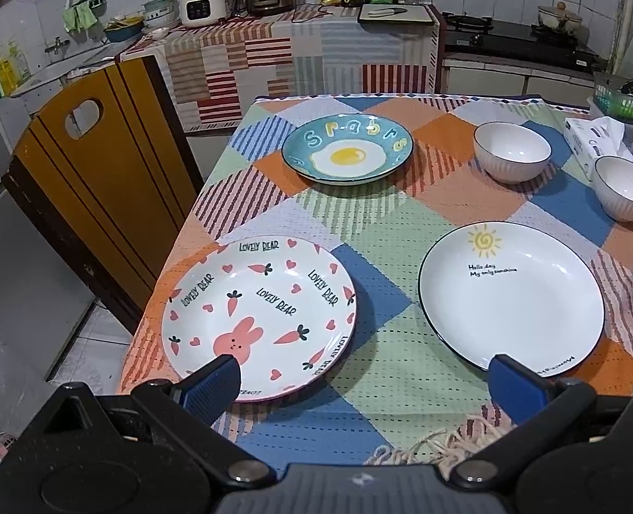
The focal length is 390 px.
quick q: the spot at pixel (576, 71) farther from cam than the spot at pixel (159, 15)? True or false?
False
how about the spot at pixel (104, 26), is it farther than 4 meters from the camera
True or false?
False
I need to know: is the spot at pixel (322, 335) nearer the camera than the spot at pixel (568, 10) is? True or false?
True
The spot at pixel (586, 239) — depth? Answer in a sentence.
The spot at pixel (586, 239) lies at roughly 0.4 meters from the camera.
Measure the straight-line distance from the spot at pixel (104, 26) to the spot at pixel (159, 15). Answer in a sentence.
A straight line from the spot at pixel (104, 26) to the spot at pixel (159, 15) would be 0.4 meters long.
